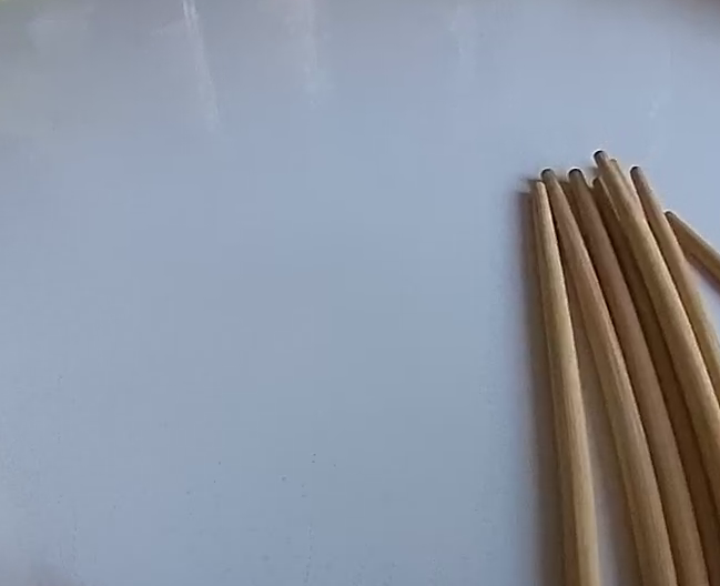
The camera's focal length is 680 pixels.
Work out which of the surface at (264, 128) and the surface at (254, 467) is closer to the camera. The surface at (254, 467).
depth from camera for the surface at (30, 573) 12.0 centimetres.
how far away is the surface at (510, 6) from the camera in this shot 30.0 centimetres.
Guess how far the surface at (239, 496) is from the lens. 13.2 centimetres.
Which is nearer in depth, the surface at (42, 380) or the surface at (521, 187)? The surface at (42, 380).
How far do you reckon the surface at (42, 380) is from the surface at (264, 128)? 11.4 centimetres.
